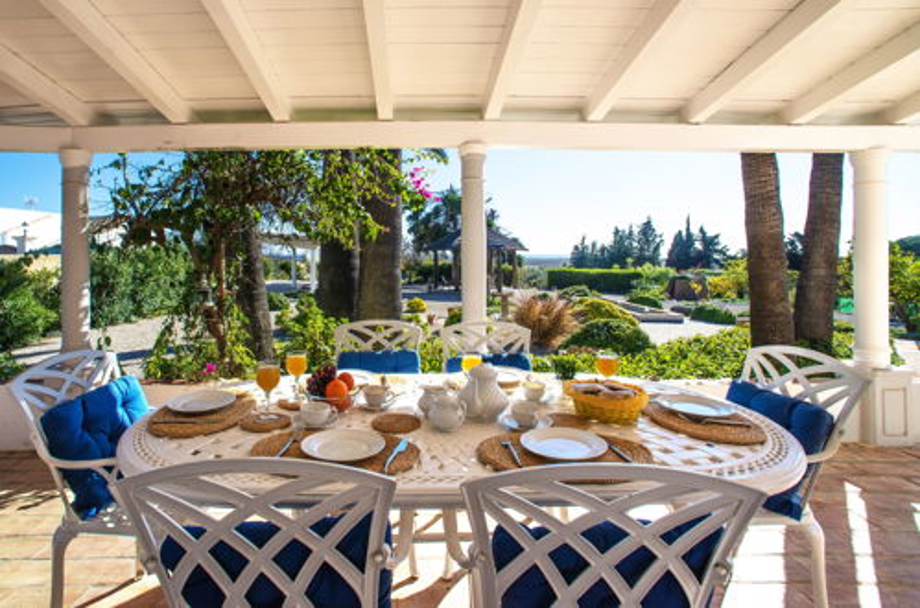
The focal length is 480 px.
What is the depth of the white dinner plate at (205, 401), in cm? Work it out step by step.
Edge pixels: (163, 407), (237, 394)
Actual size ≈ 27.7 cm
Size in the image = √((237 − 163)² + (407 − 394)²) = 75 px
Depth = focal length × actual size / size in the image = 480 × 27.7 / 75 = 177.3 cm
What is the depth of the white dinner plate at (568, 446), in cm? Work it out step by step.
Edge pixels: (519, 444), (608, 444)
Actual size ≈ 26.1 cm
Size in the image = 608 − 519 = 89 px
Depth = focal length × actual size / size in the image = 480 × 26.1 / 89 = 140.8 cm
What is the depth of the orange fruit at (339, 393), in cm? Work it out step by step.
Edge pixels: (339, 378), (339, 411)
Actual size ≈ 11.9 cm
Size in the image = 411 − 378 = 33 px
Depth = focal length × actual size / size in the image = 480 × 11.9 / 33 = 173.1 cm
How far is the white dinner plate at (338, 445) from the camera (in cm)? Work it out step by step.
Edge pixels: (299, 445), (386, 445)
Actual size ≈ 25.6 cm
Size in the image = 386 − 299 = 87 px
Depth = focal length × actual size / size in the image = 480 × 25.6 / 87 = 141.2 cm
